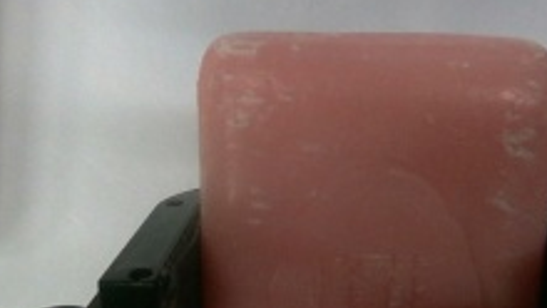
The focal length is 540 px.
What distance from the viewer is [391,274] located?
0.070 metres

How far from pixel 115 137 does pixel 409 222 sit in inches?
4.87

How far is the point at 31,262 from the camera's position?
18.1 centimetres

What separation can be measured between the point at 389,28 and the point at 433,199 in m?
0.107

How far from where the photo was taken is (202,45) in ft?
0.541

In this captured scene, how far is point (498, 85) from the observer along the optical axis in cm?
6.4

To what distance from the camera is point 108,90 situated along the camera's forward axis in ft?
0.552

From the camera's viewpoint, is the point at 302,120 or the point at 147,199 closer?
the point at 302,120

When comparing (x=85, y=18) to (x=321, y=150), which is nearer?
(x=321, y=150)

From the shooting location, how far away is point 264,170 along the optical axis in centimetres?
6.7

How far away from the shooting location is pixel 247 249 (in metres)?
0.071

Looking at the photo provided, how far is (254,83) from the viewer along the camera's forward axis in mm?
68

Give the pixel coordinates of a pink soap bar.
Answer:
[376, 269]

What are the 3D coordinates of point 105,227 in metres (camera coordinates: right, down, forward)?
(-0.055, 0.024, 0.178)

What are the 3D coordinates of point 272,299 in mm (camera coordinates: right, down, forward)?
(0, 20, 73)

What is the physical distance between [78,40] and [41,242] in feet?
0.218

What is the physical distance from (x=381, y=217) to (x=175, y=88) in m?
0.112

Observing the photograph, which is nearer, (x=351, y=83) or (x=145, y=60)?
(x=351, y=83)
